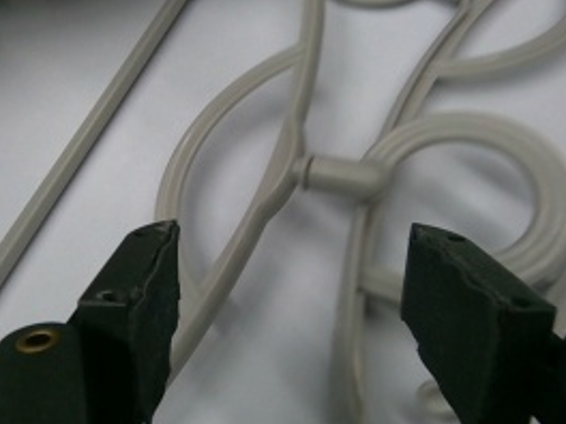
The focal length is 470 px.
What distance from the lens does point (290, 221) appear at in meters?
0.18

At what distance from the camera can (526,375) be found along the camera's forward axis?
0.241 feet

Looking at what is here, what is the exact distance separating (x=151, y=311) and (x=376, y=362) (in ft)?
0.32

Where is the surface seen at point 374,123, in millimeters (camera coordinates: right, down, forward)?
(38, -38, 202)

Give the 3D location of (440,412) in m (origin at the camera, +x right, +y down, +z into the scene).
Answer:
(0.046, 0.059, 0.139)

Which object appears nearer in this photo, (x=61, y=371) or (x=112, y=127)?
(x=61, y=371)

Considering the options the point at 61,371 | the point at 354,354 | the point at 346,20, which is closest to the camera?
the point at 61,371

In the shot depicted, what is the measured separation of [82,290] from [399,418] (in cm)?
12.0

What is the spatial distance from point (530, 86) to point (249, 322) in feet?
0.51

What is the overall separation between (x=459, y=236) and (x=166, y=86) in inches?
6.66

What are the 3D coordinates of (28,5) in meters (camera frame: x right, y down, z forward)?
(-0.150, -0.122, 0.264)

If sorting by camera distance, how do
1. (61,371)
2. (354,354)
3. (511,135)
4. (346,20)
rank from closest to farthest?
(61,371)
(354,354)
(511,135)
(346,20)

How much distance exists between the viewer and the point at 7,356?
2.36 inches

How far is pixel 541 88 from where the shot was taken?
206mm

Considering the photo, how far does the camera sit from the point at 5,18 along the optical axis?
0.26 m

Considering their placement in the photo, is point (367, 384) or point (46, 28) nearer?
point (367, 384)

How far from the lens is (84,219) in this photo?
187 mm

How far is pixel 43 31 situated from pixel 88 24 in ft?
0.09

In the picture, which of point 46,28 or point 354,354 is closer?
point 354,354

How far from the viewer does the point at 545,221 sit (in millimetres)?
173

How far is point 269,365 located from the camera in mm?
154

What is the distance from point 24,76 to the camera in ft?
0.77

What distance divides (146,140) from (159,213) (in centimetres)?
4.1
